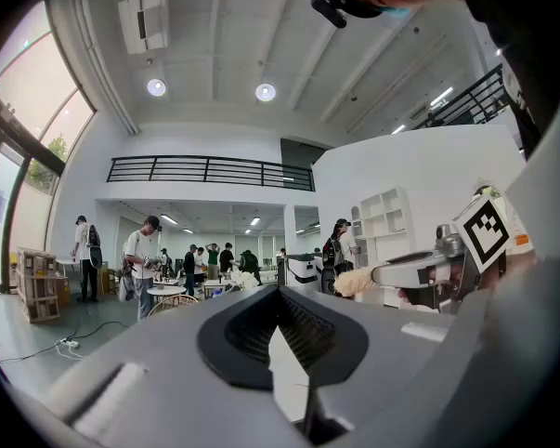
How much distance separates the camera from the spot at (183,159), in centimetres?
303.0
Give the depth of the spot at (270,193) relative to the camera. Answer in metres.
3.516
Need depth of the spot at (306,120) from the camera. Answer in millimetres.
4698
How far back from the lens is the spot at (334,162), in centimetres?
319.2
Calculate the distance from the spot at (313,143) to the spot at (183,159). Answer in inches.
171.6
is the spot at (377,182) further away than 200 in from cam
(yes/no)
no
